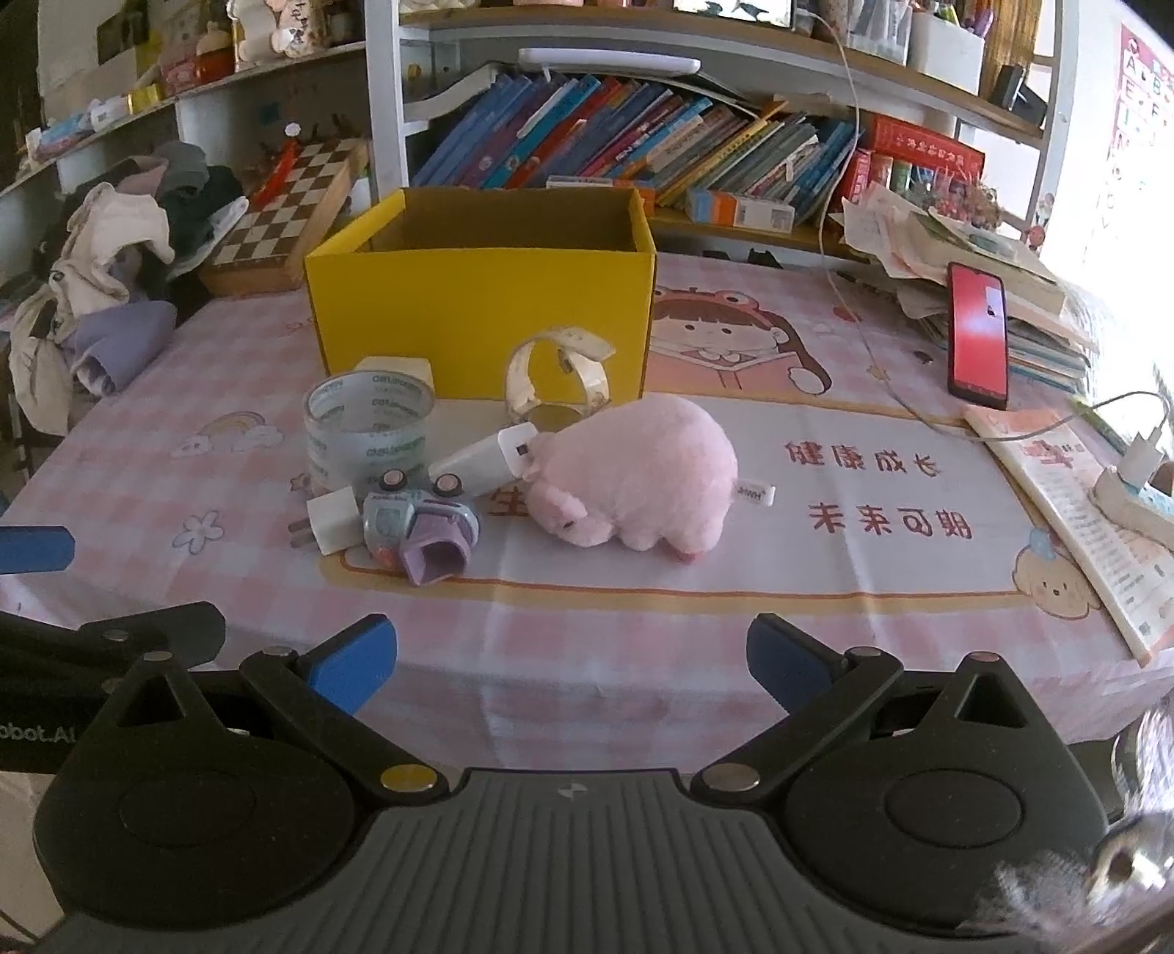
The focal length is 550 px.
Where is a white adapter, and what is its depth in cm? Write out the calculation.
Position in the image: (489, 459)
Edge pixels: (435, 493), (531, 445)
Apparent span = √((531 − 435)² + (493 − 445)²) = 107 px
True span ≈ 5.7 cm
Distance = focal length × true span / apparent span = 550 × 5.7 / 107 = 29.3 cm
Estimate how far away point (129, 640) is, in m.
0.10
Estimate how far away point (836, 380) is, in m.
0.45
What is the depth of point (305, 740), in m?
0.06
